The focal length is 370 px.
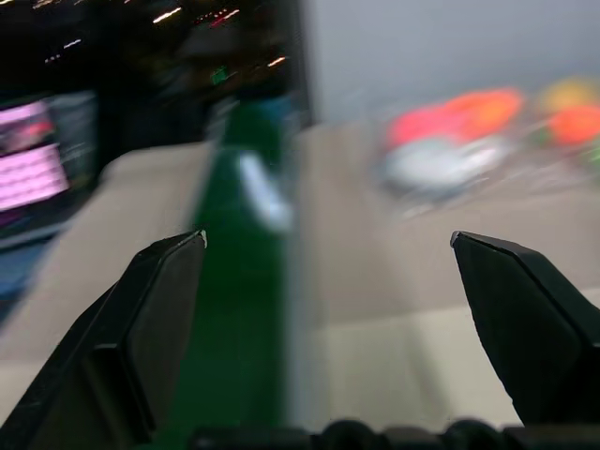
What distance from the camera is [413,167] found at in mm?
375

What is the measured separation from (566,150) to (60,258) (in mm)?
559

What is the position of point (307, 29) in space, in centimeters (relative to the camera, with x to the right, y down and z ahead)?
(1.5, -35.0, 65.2)

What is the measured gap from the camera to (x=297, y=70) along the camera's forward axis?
0.679m

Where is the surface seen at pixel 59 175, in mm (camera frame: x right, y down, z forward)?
(-413, -86, 630)

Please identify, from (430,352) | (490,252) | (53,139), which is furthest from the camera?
(53,139)

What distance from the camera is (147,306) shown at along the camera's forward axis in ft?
0.219

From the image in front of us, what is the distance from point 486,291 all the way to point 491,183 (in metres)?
0.324

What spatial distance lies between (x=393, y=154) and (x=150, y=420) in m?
0.389

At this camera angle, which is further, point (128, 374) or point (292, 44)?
point (292, 44)

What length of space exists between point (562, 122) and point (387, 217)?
255mm

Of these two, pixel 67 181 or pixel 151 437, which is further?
pixel 67 181

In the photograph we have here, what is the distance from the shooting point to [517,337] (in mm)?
75

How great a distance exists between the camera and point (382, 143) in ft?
1.482

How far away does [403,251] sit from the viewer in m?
0.332

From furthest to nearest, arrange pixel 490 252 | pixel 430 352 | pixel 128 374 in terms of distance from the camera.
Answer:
pixel 430 352
pixel 490 252
pixel 128 374

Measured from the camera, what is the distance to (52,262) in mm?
381

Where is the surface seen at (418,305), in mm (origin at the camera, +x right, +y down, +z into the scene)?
(92, 61, 281)

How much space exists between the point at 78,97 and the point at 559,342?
95.4 cm

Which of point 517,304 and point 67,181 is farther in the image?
point 67,181

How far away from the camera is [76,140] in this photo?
81.4 cm

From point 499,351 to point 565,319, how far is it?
2.2cm

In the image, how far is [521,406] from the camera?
0.073 meters
